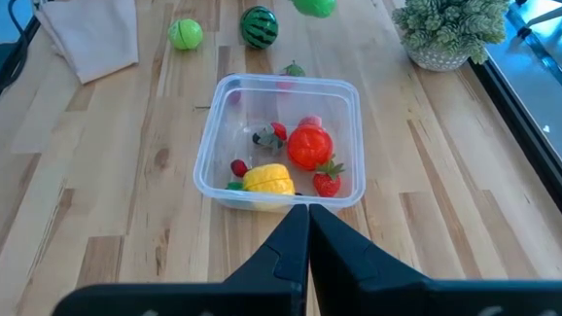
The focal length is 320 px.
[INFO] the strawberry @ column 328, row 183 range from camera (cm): 35.9
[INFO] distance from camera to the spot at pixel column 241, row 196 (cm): 30.9
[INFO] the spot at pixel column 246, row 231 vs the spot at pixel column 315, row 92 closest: spot at pixel column 246, row 231
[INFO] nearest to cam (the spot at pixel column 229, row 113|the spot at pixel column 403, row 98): spot at pixel column 229, row 113
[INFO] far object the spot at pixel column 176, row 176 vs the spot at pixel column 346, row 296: spot at pixel column 176, row 176
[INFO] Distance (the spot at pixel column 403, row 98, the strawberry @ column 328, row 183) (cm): 20.1
